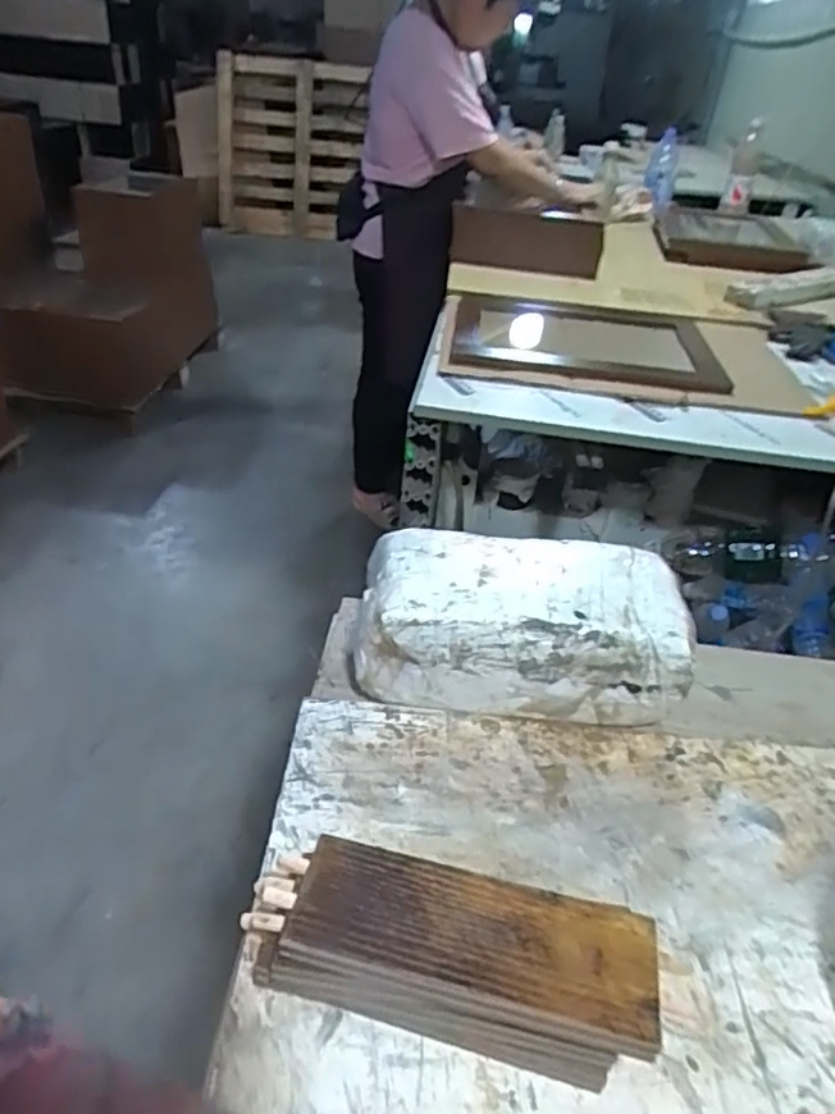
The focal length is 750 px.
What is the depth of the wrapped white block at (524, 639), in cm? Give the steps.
Opposite edges: (358, 611), (696, 643)
Physical span ≈ 26.8 cm
Apparent span = sqrt((696 - 358)^2 + (643 - 611)^2) = 340 px
Depth = focal length * physical span / apparent span = 750 * 26.8 / 340 = 59.1 cm
